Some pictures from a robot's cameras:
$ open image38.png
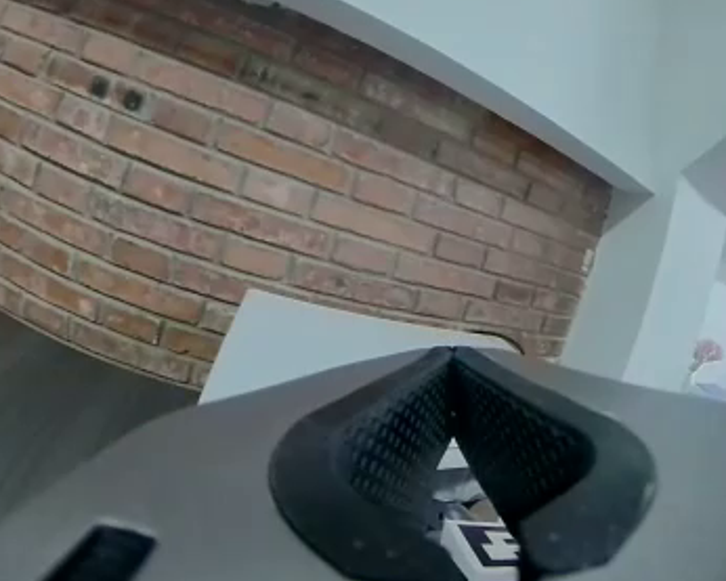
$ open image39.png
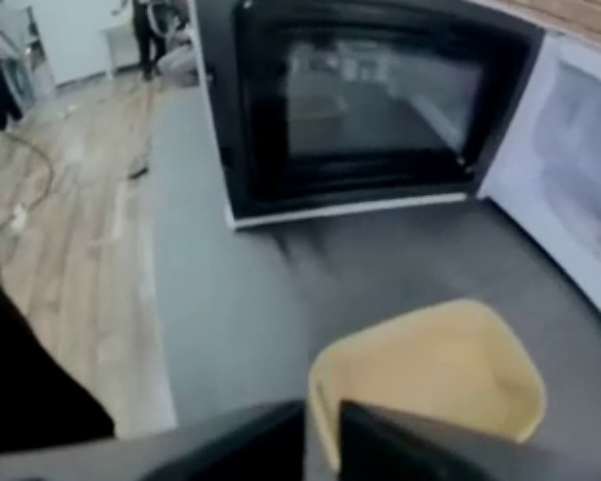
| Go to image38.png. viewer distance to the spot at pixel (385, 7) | 12.6 in |
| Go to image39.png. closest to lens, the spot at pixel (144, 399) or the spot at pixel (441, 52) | the spot at pixel (441, 52) |
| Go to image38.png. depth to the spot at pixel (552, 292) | 27.3 in |
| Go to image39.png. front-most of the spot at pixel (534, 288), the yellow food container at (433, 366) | the yellow food container at (433, 366) |
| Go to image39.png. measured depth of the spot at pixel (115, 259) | 58.5 in |
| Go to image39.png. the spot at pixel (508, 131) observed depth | 11.8 in |
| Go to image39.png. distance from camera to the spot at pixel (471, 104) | 11.1 in |
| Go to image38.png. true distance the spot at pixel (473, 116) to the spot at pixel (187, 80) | 20.2 in |
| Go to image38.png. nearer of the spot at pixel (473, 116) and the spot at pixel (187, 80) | the spot at pixel (187, 80) |
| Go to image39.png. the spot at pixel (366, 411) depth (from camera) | 3.7 in |
